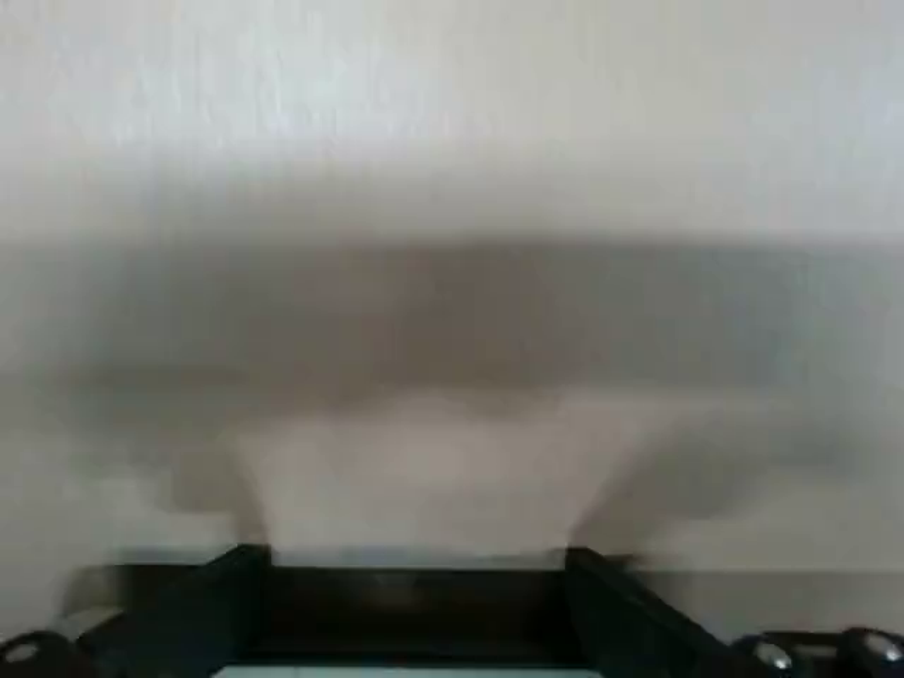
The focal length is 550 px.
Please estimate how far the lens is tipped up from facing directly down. Approximately 13 degrees.
